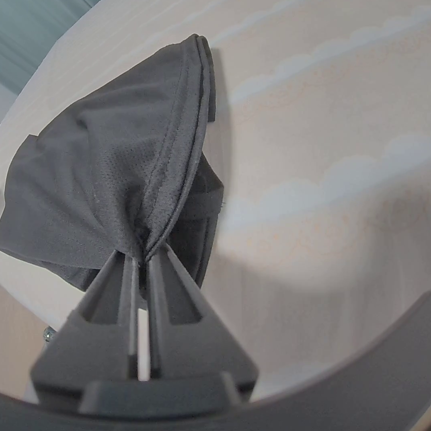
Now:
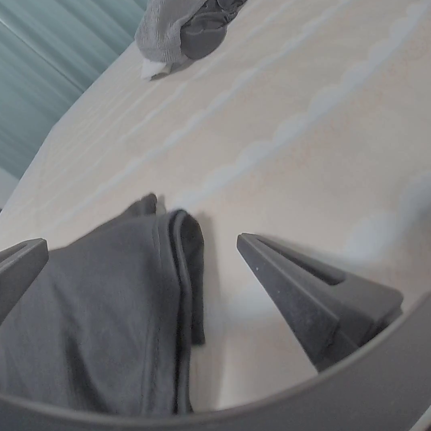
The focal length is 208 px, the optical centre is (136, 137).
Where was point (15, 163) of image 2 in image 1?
[15, 79]
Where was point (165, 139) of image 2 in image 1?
[185, 18]
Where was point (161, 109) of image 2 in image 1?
[181, 1]
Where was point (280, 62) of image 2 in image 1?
out of view
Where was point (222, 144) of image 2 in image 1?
[232, 14]
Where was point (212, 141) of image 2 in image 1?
[224, 13]
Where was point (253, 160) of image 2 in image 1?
[254, 19]
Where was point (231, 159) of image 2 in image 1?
[238, 20]
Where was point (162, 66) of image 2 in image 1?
out of view
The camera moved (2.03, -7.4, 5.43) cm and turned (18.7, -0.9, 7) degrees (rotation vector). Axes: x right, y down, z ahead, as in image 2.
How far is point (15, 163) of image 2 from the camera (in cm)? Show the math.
Match in image 1: (15, 79)
Lens distortion: too large to triangulate
Depth by eye ~ 224.9 cm
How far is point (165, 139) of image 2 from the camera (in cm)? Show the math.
Match in image 1: (185, 18)
Lens distortion: too large to triangulate
Depth by eye ~ 21.5 cm
